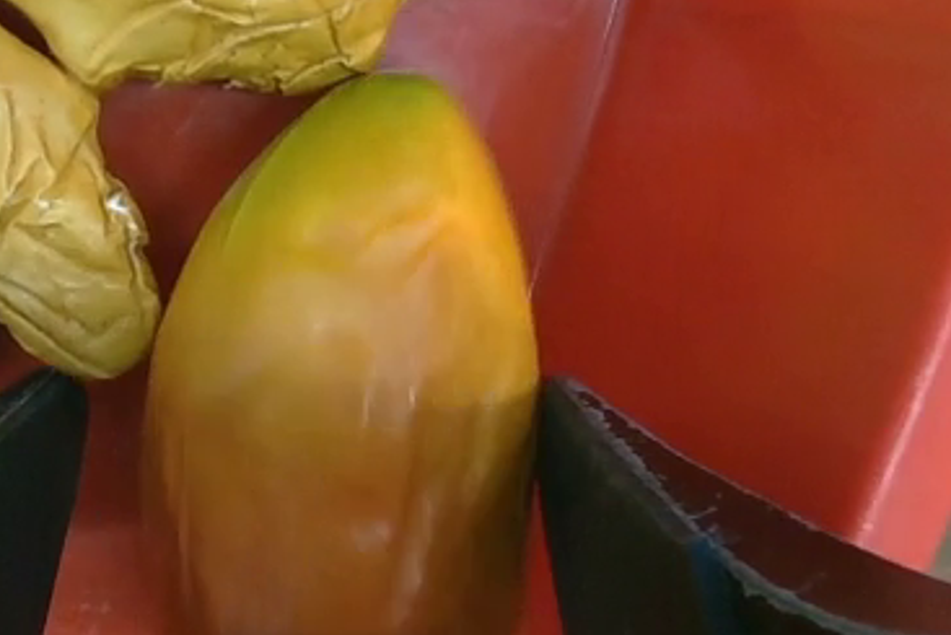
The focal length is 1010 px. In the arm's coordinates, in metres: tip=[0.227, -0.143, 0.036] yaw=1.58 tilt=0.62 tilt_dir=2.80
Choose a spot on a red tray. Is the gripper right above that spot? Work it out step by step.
Red tray: at (802, 117)
Going straight down, the gripper lands at: (305, 395)
Offset right in the picture ≈ 0.056 m
Offset up in the picture ≈ 0.043 m
Picture right, in the arm's axes = (cos(yaw), sin(yaw)) = (cos(1.58), sin(1.58)) = (-0.009, 1.000)
Picture up, in the arm's axes = (-sin(yaw), cos(yaw)) = (-1.000, -0.009)
Move = offset right × picture right + offset up × picture up = 0.056 × (-0.009, 1.000) + 0.043 × (-1.000, -0.009) = (-0.044, 0.056) m
New position = tip + move = (0.227, -0.143) + (-0.044, 0.056) = (0.183, -0.087) m
Distance to move = √((-0.044)² + 0.056²) = 0.071 m
Lined up (within 0.02 m)? 0.071 ≥ 0.02, so no
